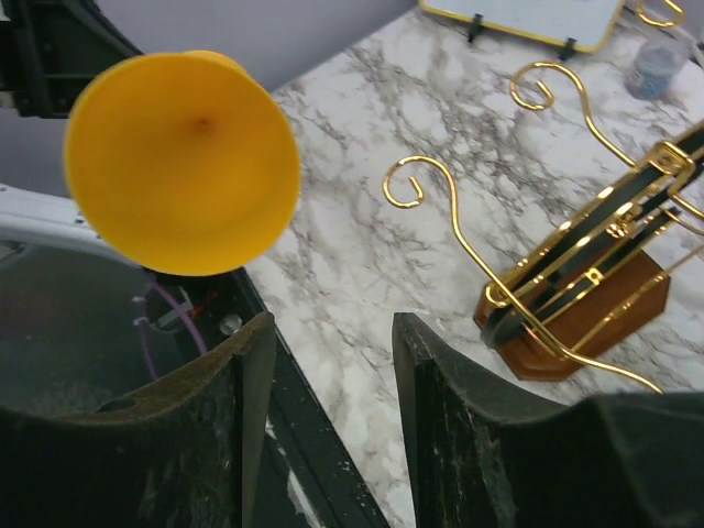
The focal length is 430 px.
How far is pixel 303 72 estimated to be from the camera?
782 mm

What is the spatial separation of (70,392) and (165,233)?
550 millimetres

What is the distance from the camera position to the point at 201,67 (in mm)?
145

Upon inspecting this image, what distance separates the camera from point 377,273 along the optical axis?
577mm

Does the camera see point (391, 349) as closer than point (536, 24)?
Yes

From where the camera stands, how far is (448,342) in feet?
1.725

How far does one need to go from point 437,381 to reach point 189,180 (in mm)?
138

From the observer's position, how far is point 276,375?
0.548 metres

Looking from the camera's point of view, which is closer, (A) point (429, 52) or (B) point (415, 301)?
(B) point (415, 301)

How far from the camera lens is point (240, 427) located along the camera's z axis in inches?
3.87

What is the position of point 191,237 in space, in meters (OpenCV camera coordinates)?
(-0.068, -0.012, 0.181)

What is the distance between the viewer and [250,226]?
0.601ft

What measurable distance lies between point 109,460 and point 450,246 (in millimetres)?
547

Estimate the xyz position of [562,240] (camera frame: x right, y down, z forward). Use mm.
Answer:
(135, -17, 279)

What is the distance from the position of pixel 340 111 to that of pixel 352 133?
0.051 metres

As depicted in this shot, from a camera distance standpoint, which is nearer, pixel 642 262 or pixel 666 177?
pixel 666 177

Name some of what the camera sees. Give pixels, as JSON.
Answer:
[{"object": "rack", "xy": [583, 275]}]

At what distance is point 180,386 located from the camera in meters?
0.085
